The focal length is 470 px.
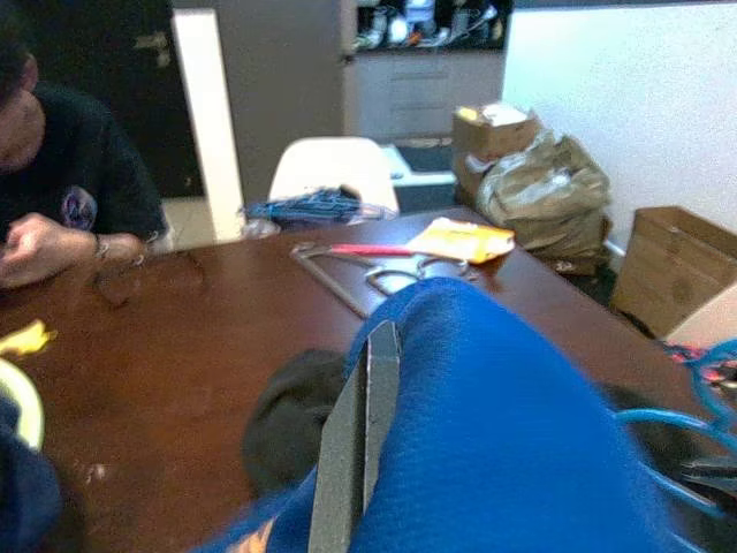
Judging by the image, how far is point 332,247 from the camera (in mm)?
743

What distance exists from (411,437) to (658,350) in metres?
0.532

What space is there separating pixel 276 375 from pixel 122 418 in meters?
0.144

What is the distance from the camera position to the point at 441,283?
114 mm

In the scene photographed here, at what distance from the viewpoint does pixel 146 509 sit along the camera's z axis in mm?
354

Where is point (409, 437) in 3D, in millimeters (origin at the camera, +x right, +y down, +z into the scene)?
(6, 25, 72)

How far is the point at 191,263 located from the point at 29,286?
0.711 ft

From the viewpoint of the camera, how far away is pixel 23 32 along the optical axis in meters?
0.689

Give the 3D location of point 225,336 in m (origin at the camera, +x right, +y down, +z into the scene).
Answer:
(-0.169, 0.071, 0.541)

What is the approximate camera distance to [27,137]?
74.9 centimetres

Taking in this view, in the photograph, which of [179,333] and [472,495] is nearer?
[472,495]

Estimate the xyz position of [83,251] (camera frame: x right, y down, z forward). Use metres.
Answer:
(-0.445, -0.036, 0.722)

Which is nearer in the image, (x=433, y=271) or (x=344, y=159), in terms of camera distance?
(x=433, y=271)

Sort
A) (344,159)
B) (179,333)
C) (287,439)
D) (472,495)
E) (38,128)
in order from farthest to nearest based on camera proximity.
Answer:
(344,159), (38,128), (179,333), (287,439), (472,495)

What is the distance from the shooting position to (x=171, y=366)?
19.56 inches

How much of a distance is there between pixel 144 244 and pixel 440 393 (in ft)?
3.057

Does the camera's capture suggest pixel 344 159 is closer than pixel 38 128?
No

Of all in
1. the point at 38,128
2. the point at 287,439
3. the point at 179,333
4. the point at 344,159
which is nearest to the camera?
the point at 287,439

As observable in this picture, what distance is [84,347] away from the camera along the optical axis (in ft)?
1.732

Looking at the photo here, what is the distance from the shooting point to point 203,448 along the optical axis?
15.76 inches

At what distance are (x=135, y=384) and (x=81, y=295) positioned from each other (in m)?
0.229

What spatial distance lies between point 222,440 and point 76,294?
36.7cm

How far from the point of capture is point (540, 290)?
2.049ft
